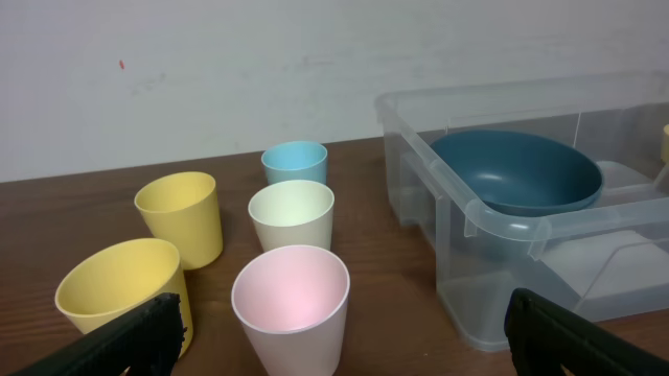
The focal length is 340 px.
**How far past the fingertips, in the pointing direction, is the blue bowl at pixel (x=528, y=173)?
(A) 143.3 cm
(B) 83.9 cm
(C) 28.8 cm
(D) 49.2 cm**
(C)

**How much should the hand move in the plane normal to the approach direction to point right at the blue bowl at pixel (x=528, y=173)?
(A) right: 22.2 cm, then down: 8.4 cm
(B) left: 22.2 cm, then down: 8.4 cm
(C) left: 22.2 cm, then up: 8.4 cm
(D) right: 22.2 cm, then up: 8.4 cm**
(A)

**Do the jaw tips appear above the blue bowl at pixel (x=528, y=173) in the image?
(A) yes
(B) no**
(B)

